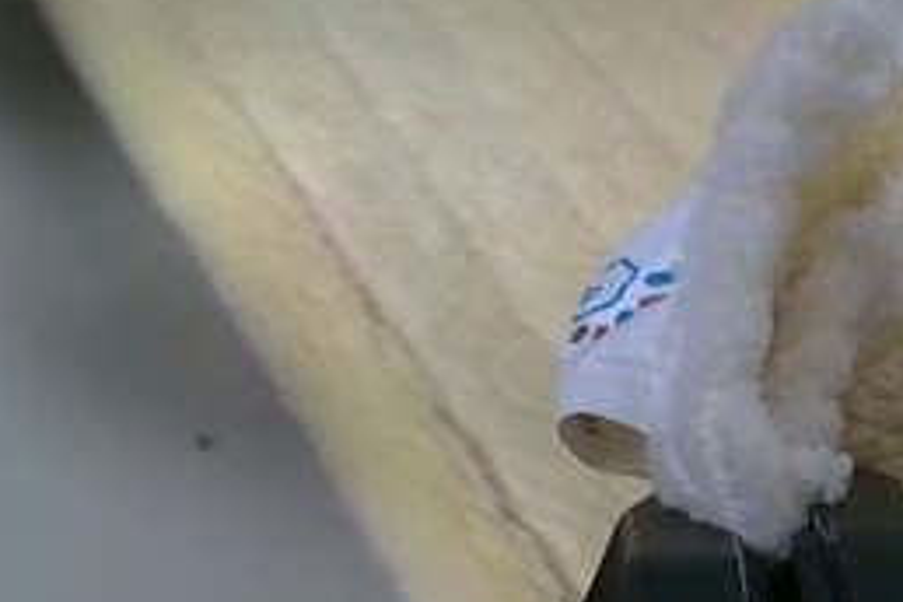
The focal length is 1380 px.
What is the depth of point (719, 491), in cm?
8.1
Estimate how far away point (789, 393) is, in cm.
8.8
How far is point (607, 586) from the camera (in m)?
0.075
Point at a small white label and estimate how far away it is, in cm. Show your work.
Position in the image: (628, 302)
Edge pixels: (596, 466), (632, 241)
Apparent span = sqrt((632 - 596)^2 + (466 - 241)^2) = 228 px
True span ≈ 1.6 cm
Distance = focal length * true span / apparent span = 1380 * 1.6 / 228 = 9.7 cm
